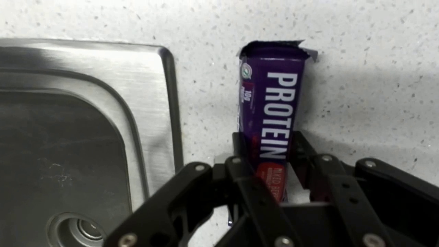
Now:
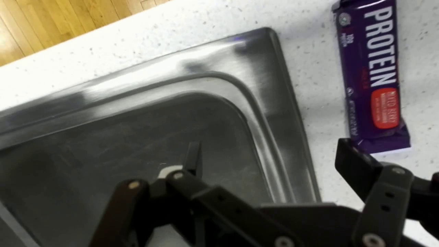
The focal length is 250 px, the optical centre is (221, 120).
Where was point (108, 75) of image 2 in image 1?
out of view
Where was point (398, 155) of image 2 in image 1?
hidden
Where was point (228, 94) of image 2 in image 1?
[109, 109]
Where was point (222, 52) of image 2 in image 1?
[108, 58]
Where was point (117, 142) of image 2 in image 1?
[9, 126]
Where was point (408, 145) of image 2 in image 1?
hidden
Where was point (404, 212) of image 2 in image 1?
on the gripper
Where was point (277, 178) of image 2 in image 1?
hidden
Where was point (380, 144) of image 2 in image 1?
hidden
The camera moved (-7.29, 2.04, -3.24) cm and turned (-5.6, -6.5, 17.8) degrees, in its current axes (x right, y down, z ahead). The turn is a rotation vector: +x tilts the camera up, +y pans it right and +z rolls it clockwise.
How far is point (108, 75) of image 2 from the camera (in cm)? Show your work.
In image 1: out of view, so can't triangulate
Depth ≈ 23.7 cm
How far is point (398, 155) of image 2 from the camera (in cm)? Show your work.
In image 1: hidden, so can't triangulate
Depth ≈ 23.9 cm
